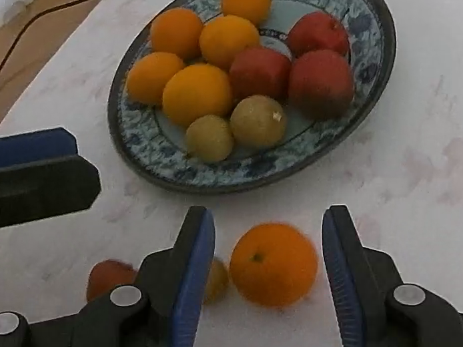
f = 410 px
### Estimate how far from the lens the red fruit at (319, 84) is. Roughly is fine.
Roughly 18 centimetres.

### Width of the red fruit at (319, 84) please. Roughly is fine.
Somewhere near 3 centimetres.

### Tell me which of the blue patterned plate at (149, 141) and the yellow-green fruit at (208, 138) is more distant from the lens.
Farther: the blue patterned plate

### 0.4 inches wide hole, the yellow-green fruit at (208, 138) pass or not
nope

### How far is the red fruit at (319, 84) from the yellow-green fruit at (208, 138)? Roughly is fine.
~6 centimetres

